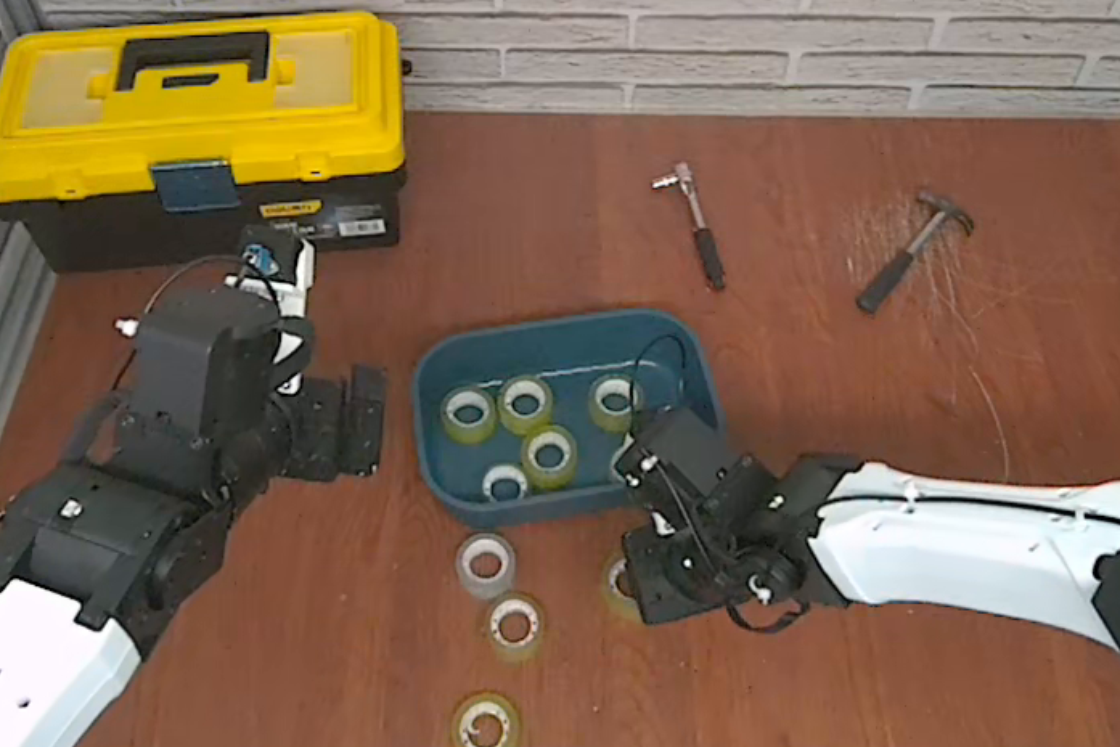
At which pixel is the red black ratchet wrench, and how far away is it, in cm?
(714, 270), 110.0 cm
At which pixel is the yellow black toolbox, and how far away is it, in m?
(108, 143), 0.990 m
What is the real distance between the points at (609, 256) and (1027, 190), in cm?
43.6
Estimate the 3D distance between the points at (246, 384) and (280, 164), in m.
0.451
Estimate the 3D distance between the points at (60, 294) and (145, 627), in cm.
66.1
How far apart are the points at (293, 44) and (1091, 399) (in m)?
0.778
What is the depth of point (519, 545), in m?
0.922
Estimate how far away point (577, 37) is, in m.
1.196
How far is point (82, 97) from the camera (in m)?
1.004
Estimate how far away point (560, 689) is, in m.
0.863
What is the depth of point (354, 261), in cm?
111.1
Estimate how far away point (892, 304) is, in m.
1.081
